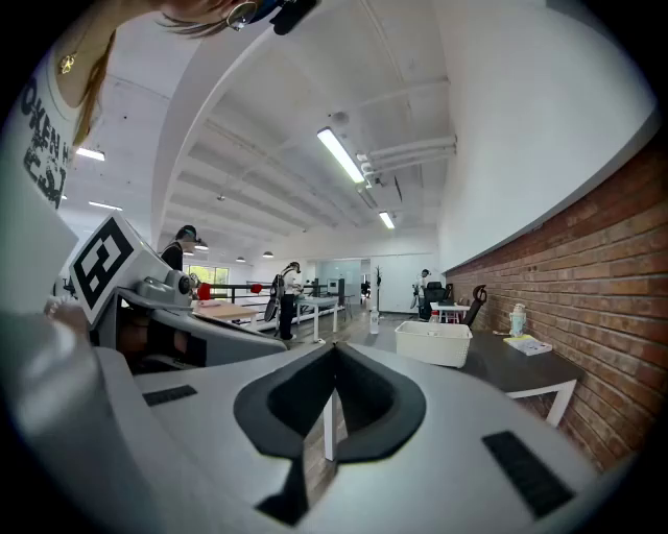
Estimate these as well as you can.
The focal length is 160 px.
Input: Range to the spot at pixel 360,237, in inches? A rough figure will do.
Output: 241
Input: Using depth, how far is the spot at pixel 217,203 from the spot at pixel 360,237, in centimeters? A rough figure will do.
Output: 532
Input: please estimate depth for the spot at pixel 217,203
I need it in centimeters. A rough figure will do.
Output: 435
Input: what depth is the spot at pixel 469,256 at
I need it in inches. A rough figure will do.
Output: 66
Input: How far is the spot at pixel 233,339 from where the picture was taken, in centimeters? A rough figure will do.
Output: 10
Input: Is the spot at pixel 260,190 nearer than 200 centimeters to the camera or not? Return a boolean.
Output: false
